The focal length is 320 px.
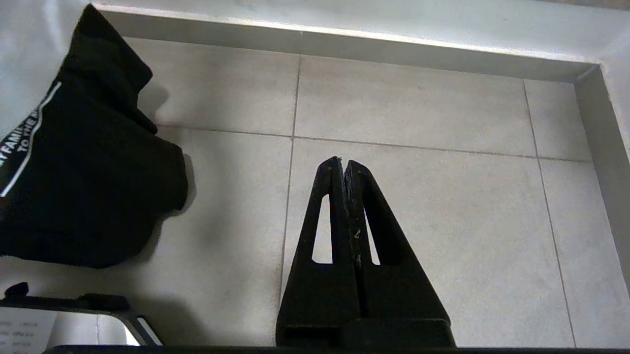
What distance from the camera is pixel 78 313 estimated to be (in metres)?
0.359

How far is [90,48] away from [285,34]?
17.71 inches

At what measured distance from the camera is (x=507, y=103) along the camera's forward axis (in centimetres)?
79.0

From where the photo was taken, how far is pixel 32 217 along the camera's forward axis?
12.82 inches

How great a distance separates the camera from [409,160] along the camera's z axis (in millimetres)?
725

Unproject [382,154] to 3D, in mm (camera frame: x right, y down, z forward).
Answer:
(148, -57, 726)

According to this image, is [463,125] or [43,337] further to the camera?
[463,125]

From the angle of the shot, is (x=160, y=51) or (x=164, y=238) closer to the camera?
(x=164, y=238)

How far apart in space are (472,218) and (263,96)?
55.0 centimetres

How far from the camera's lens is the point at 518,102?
79.4 cm

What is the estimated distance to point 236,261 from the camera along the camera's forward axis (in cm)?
63.0

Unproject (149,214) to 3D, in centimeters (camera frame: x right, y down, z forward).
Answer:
(-29.4, 6.1, 55.4)

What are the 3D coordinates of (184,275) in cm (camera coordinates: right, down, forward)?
(-25.8, 18.7, 61.4)

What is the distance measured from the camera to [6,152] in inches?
11.28

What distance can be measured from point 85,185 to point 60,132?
7.3 cm

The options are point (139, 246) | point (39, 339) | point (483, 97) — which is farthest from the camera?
point (483, 97)

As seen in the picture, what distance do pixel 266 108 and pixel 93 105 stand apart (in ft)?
1.335

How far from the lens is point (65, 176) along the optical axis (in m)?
0.347

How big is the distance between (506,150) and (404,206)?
294 millimetres

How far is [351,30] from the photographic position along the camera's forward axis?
73.1 centimetres

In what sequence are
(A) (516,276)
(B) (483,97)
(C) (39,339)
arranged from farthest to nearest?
(B) (483,97) → (A) (516,276) → (C) (39,339)

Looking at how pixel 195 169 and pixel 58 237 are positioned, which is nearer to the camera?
pixel 58 237

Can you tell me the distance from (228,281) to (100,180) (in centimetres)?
31.1
